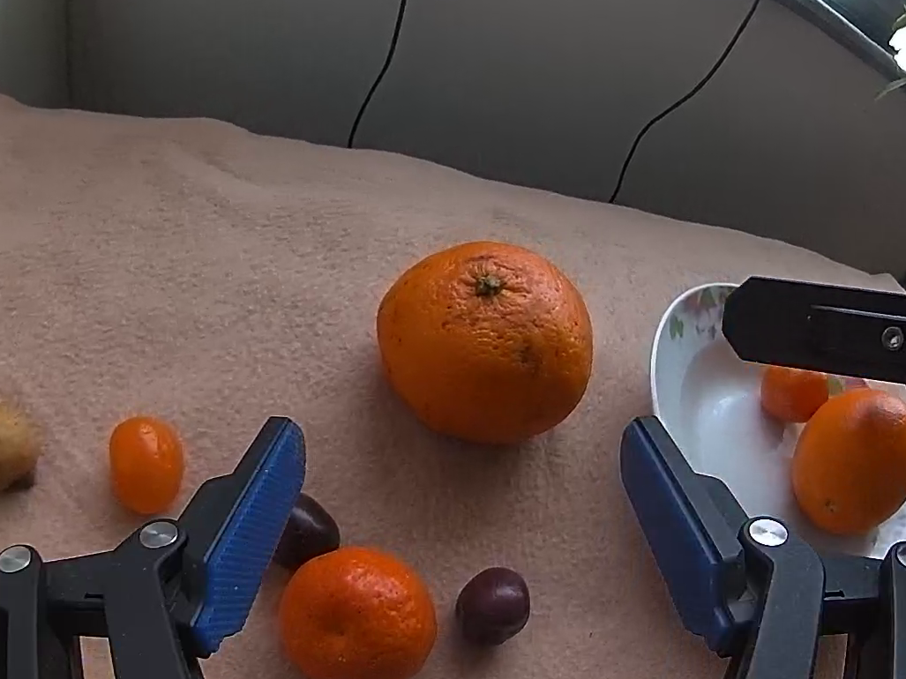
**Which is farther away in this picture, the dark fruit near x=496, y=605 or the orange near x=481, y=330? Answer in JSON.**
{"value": "orange"}

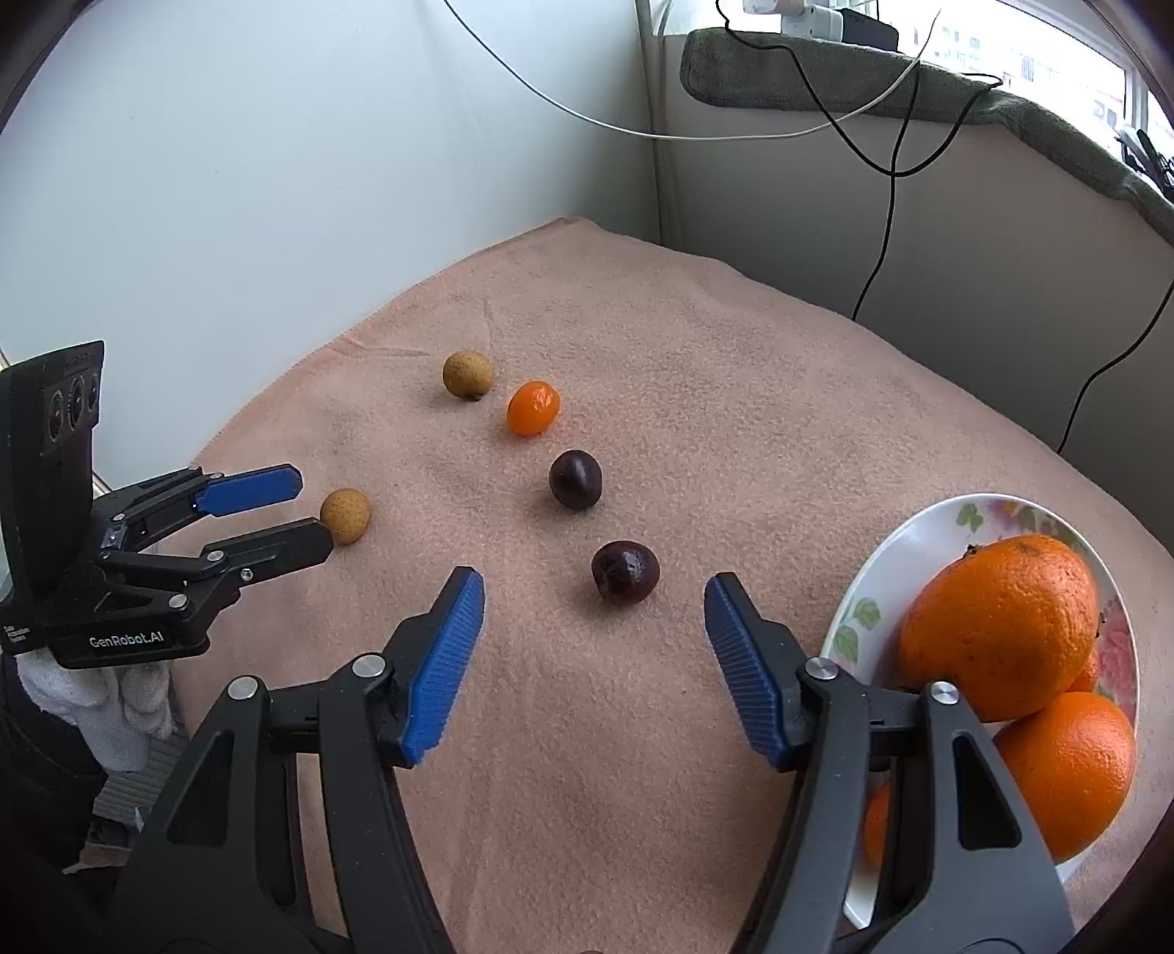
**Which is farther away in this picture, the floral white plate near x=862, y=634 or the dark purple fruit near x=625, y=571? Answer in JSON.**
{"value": "dark purple fruit"}

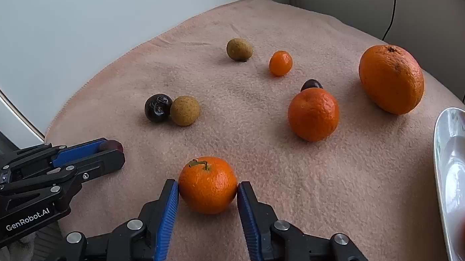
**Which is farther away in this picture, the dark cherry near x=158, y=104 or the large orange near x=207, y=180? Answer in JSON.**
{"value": "dark cherry"}

